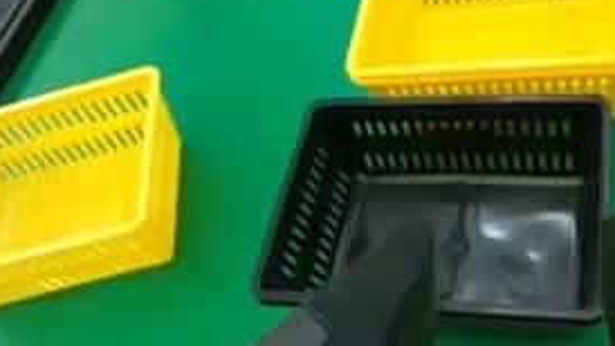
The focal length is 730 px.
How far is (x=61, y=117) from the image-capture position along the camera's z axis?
1.552 ft

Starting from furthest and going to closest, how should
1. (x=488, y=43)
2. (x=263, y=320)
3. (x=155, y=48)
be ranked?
(x=155, y=48), (x=488, y=43), (x=263, y=320)

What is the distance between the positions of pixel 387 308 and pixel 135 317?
0.37 m

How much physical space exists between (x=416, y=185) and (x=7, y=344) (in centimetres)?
24.4

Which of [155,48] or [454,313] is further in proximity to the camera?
[155,48]

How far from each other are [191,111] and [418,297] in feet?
1.41

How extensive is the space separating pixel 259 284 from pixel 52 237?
0.642 ft

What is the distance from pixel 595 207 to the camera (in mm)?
308

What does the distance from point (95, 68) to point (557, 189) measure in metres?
0.36

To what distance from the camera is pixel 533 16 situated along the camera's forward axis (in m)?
0.43

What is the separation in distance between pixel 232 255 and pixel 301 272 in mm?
74

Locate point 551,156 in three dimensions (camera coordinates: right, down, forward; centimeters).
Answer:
(12.4, -0.8, 35.6)

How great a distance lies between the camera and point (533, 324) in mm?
293

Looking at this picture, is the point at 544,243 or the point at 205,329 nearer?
the point at 544,243

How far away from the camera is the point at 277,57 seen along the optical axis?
50.6cm

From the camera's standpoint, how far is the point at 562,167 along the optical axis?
14.11 inches

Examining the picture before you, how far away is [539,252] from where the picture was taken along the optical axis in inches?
13.74

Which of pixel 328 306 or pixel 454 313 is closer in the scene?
pixel 328 306

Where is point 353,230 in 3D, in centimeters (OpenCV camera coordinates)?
(2.6, 3.1, 39.6)

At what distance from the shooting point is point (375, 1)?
41.7cm

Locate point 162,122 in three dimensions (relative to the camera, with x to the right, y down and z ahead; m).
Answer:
(-0.081, -0.030, 0.443)

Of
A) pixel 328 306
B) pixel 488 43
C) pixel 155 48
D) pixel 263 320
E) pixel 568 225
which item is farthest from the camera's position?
pixel 155 48

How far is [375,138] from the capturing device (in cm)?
38.7
